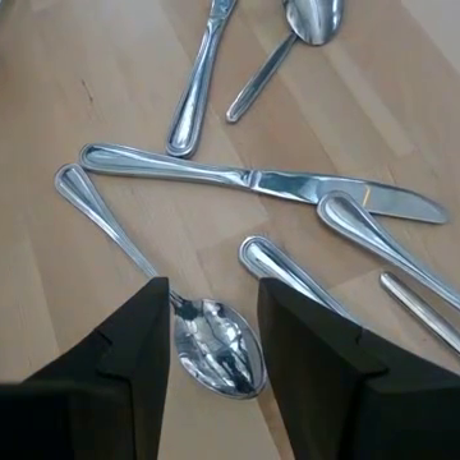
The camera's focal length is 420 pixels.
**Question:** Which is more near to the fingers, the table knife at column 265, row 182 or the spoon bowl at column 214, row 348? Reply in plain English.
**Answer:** The spoon bowl is the closer one.

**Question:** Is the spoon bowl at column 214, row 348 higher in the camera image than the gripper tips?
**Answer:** No.

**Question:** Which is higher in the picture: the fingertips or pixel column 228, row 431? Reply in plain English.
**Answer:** The fingertips are higher in the picture.

